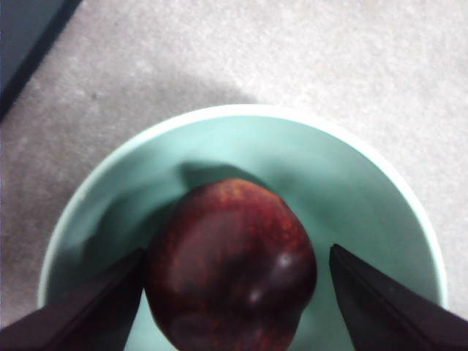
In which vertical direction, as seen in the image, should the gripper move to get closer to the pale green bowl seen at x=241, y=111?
up
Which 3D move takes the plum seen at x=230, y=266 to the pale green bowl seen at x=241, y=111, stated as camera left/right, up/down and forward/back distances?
right by 0.3 cm, then up by 4.6 cm, then forward by 0.1 cm
